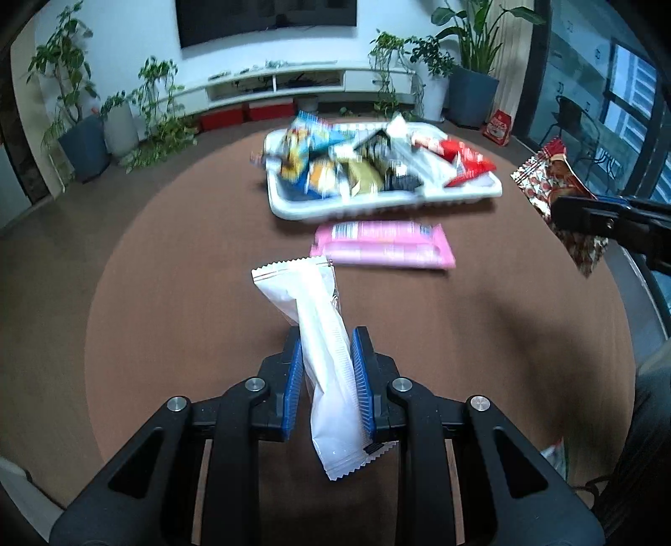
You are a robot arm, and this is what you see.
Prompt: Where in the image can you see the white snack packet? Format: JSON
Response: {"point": [318, 331]}

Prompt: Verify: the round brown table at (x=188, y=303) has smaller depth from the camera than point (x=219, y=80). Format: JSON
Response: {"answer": true}

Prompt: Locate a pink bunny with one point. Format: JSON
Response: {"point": null}

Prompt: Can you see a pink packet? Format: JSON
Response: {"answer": true}

